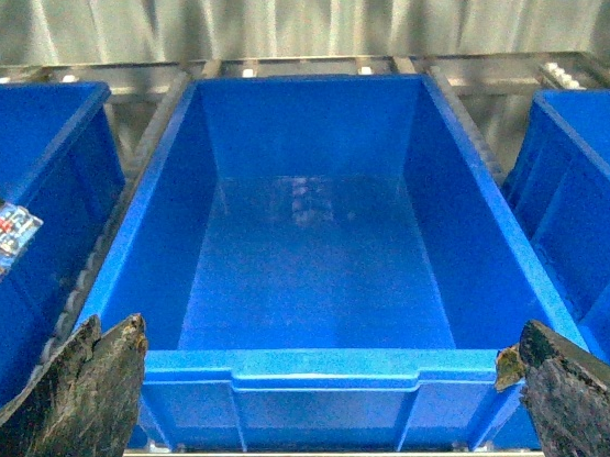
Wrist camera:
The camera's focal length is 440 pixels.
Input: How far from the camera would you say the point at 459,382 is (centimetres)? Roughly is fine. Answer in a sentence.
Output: The camera is separated from the point at 459,382 by 31 cm.
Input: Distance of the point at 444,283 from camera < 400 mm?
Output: no
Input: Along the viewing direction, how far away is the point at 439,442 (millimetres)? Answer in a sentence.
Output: The distance between the lens and the point at 439,442 is 404 mm.
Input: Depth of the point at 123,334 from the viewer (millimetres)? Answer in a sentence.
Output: The distance between the lens and the point at 123,334 is 91 mm.
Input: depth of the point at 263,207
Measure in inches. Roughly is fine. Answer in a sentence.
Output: Seen from the camera, the point at 263,207 lies at a depth of 28 in.
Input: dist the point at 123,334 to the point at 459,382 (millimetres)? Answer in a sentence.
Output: The distance of the point at 123,334 from the point at 459,382 is about 277 mm.
